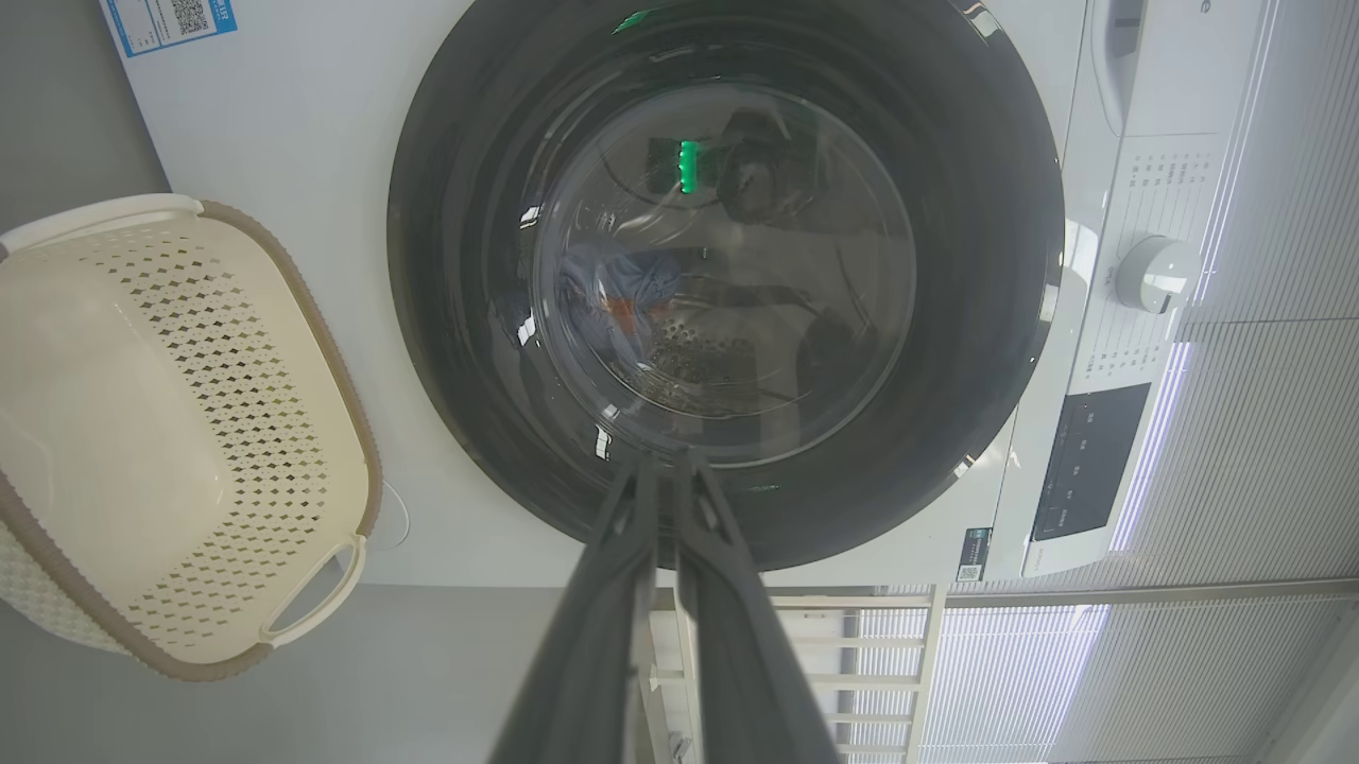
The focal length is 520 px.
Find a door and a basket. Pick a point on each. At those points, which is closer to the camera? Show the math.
Door: pixel (955, 265), depth ~ 36.7 cm
Basket: pixel (211, 350), depth ~ 42.4 cm
Depths: 36.7 < 42.4
Closer to the camera: door
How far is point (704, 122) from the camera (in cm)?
36.5
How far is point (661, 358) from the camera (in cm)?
45.3
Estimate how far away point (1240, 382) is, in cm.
58.5
